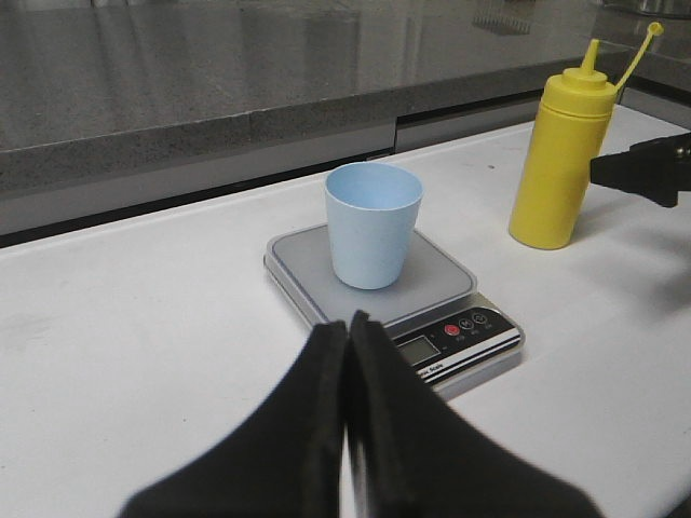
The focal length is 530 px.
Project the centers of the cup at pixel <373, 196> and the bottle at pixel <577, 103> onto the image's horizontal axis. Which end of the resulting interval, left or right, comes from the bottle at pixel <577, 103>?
right

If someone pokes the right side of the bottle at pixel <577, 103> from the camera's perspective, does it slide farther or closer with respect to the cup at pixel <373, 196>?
closer

